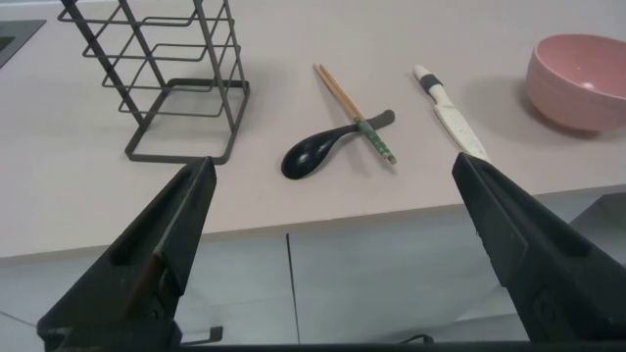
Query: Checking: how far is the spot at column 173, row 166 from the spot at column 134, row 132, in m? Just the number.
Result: 0.072
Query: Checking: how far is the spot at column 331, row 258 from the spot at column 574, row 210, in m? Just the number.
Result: 0.333
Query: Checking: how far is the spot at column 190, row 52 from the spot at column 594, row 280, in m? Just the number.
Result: 0.585
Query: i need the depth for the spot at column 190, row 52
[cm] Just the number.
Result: 53.9
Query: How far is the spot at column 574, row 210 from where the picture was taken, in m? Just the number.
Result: 0.431
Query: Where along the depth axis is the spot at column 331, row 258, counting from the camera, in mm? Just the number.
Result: 421
